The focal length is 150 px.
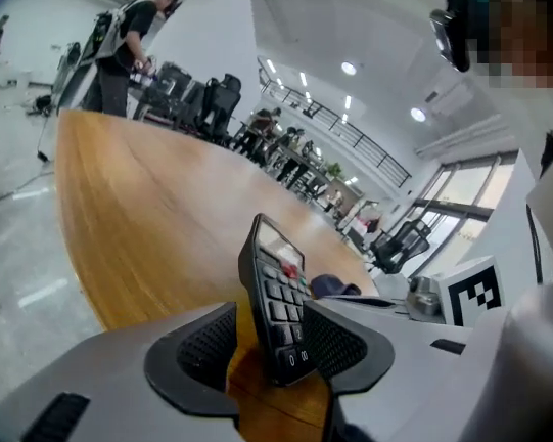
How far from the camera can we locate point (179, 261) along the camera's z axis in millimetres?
134

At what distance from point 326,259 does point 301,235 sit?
99 mm

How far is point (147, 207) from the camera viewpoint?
0.154 metres

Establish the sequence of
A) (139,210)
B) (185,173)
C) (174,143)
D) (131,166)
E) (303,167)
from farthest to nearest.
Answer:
(303,167), (174,143), (185,173), (131,166), (139,210)

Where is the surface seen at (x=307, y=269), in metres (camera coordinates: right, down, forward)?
(0.061, 0.096, 0.296)

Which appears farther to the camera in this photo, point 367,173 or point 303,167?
point 367,173

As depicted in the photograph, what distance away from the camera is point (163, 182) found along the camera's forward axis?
21.1cm

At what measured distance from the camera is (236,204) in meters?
0.325

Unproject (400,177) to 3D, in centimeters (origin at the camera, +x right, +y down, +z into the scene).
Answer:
(484.3, -172.2, 509.1)

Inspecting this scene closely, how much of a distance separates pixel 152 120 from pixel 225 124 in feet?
4.687

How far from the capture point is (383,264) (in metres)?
1.788

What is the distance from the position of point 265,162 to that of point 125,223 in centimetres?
264.1

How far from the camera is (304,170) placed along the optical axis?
1.665 meters

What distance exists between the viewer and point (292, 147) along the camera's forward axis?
1.420m

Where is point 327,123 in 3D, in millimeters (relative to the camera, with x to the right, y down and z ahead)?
(2045, -3875, 5455)

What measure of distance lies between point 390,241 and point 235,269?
7.562ft

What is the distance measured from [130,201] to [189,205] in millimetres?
85

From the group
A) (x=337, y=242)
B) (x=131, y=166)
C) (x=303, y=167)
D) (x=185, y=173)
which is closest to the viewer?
(x=131, y=166)

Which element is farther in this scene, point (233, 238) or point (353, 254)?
point (353, 254)

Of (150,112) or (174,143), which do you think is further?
(150,112)

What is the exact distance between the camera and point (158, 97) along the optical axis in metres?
0.902

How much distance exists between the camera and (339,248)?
65.3 centimetres

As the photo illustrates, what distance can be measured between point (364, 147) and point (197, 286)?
22.569ft
